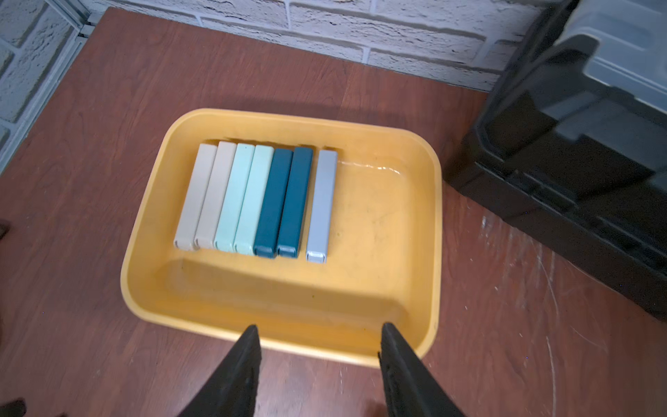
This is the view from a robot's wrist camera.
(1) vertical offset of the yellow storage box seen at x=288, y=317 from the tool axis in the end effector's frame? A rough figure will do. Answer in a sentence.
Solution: The gripper's vertical error to the yellow storage box seen at x=288, y=317, expressed in its own frame, is 17 centimeters down.
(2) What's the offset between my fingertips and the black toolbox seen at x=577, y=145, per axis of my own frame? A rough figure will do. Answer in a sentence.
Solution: In gripper coordinates, the offset from the fingertips to the black toolbox seen at x=577, y=145 is 20 centimeters right, 5 centimeters up and 13 centimeters forward.
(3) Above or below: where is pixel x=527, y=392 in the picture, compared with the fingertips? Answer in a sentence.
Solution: Pixel x=527, y=392 appears below the fingertips in the picture.
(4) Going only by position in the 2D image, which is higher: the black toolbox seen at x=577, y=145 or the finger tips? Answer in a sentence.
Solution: The black toolbox seen at x=577, y=145 is higher in the 2D image.
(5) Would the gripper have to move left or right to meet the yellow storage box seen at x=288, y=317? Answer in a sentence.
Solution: The side of the gripper that the yellow storage box seen at x=288, y=317 is on is the left.
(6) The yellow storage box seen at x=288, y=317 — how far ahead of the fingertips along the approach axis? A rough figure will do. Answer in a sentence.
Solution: The yellow storage box seen at x=288, y=317 lies ahead of the gripper tips, along the gripper axis, by 15 centimeters.
